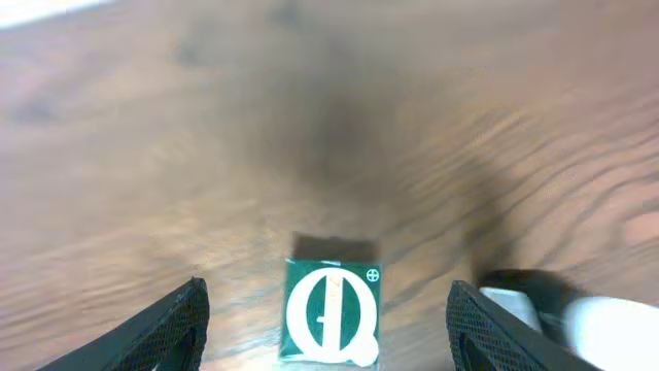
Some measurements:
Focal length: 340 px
How far is point (416, 77) from point (315, 215) (millimeters)? 151 mm
Distance between point (581, 97) and point (444, 58) please
Report lengths in millimeters. 123 mm
Estimate the distance from the camera to point (416, 77). Report lengths in millimeters. 294 mm
